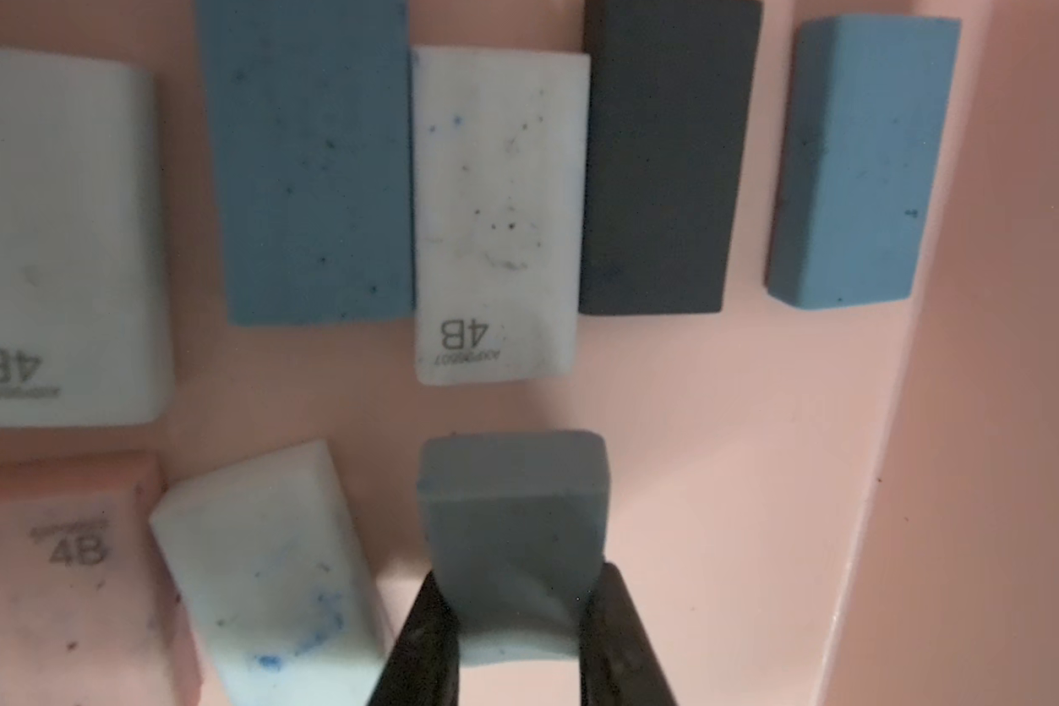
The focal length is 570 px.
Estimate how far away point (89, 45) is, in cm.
6.8
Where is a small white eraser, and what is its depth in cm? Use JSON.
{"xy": [499, 104], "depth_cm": 7.3}
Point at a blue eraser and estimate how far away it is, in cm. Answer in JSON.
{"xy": [302, 13], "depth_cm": 6.5}
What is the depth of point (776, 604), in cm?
12.0
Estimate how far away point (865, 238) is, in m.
0.092
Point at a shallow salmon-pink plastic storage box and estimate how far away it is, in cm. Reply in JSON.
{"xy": [899, 478], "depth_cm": 11.3}
